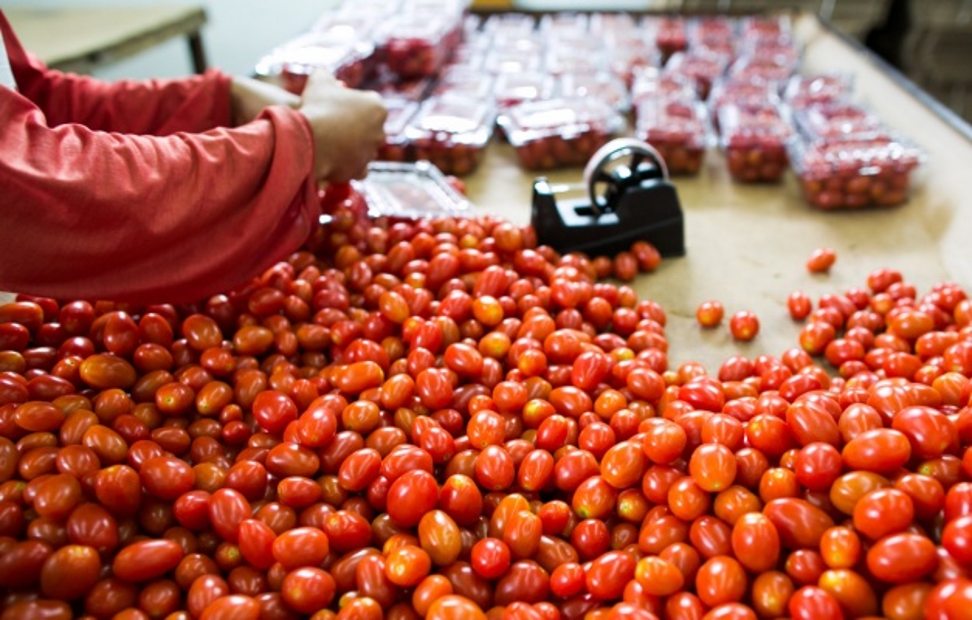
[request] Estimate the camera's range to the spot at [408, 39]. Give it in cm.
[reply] 163.3 cm
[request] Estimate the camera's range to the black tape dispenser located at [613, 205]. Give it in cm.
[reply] 121.9 cm
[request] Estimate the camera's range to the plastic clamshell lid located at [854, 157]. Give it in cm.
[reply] 130.7 cm
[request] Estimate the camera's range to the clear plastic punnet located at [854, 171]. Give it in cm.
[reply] 129.8 cm
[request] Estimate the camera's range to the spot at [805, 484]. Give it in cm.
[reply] 83.0 cm
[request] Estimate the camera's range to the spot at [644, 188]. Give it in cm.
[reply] 120.1 cm
